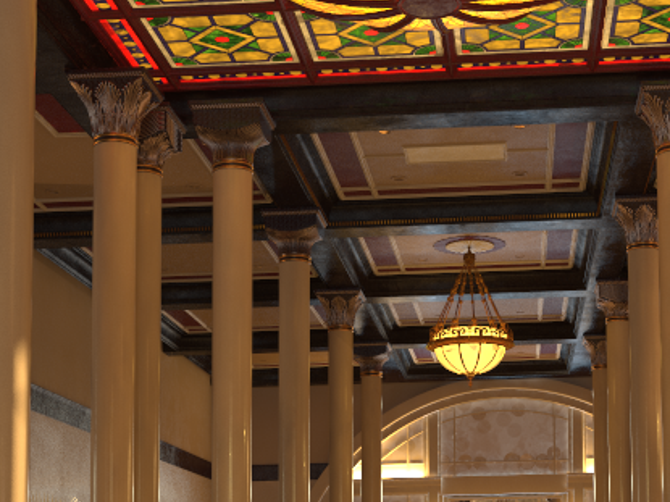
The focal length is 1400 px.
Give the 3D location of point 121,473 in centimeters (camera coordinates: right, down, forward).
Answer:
(-172, 182, 1153)

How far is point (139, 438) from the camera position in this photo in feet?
40.6

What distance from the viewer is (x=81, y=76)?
12197 mm

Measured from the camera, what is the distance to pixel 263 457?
28.7 m

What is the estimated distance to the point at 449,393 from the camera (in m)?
28.2

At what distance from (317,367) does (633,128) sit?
15.3 m

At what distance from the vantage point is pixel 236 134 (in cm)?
1289

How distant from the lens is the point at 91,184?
53.8ft

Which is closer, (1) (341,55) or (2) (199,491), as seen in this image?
(1) (341,55)

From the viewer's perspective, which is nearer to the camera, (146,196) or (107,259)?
(107,259)

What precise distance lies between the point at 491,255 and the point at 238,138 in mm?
7392

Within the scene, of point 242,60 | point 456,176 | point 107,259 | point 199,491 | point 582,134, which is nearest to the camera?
point 107,259

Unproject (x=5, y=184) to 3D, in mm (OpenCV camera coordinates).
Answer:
(-1578, -294, 7042)

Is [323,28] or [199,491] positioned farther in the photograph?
[199,491]

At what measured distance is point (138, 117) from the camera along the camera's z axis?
1234 centimetres

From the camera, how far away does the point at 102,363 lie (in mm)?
11725

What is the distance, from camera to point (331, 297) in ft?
65.9

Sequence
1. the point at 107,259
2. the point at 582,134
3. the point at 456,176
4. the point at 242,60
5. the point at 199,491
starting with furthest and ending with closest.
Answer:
the point at 199,491 > the point at 456,176 > the point at 582,134 > the point at 242,60 > the point at 107,259

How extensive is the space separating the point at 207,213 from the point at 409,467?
486 inches

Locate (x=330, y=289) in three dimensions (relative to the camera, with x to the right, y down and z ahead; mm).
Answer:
(-56, 563, 20070)

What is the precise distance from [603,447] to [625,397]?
4070 millimetres

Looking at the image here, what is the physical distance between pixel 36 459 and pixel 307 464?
4.36 metres

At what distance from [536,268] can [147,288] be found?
8752mm
